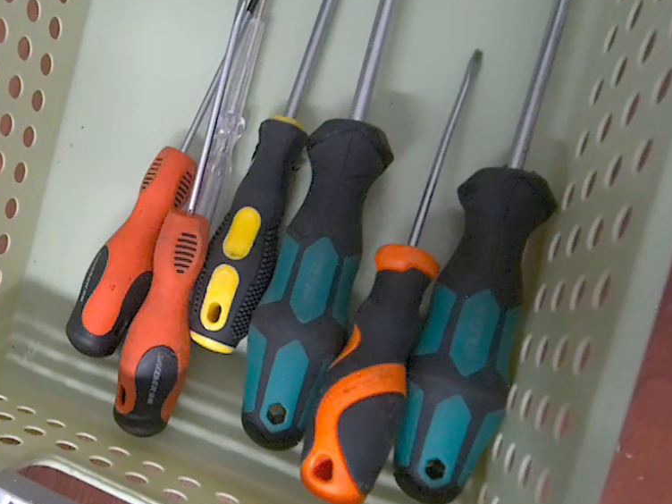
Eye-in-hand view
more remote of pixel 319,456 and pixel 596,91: pixel 596,91
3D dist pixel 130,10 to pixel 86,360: 14.5 cm
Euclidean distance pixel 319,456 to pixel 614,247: 9.2 cm
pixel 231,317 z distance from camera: 21.7 cm
